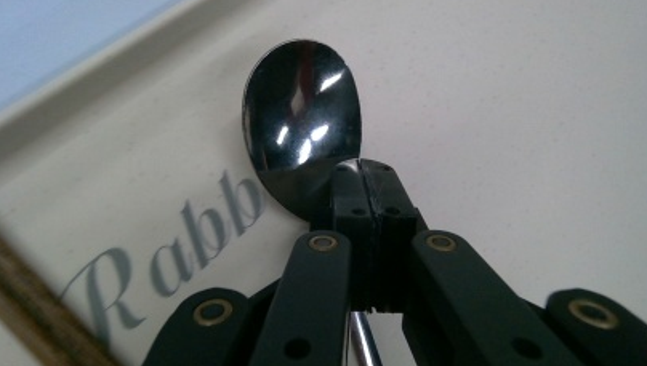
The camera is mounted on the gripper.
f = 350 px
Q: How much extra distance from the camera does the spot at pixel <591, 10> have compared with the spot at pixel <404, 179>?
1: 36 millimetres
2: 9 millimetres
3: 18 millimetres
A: 1
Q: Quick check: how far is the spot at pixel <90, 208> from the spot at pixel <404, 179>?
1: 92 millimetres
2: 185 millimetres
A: 1
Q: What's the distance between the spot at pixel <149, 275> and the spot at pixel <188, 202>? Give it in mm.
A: 22 millimetres.
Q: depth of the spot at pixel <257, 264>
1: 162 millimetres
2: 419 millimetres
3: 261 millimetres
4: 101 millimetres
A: 4
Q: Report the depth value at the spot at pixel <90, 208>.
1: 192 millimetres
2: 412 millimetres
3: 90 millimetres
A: 3
